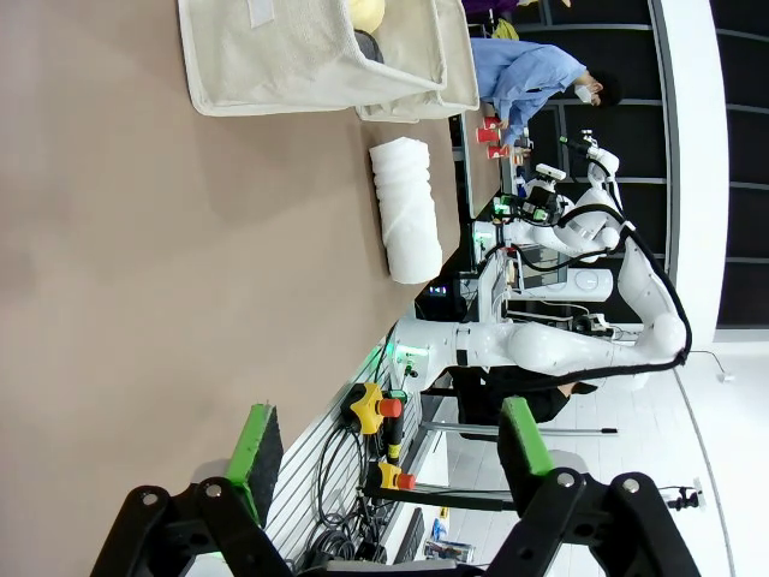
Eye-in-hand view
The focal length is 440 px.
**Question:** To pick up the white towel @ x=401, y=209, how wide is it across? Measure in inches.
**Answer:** approx. 3.1 inches

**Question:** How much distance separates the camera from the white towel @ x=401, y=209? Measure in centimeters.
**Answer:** approx. 59.4 centimeters

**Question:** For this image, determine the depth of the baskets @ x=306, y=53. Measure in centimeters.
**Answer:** approx. 25.1 centimeters

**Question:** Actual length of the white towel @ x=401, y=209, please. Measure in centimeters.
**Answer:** approx. 20.8 centimeters

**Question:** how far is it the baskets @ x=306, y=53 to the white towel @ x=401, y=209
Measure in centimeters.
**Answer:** approx. 35.4 centimeters

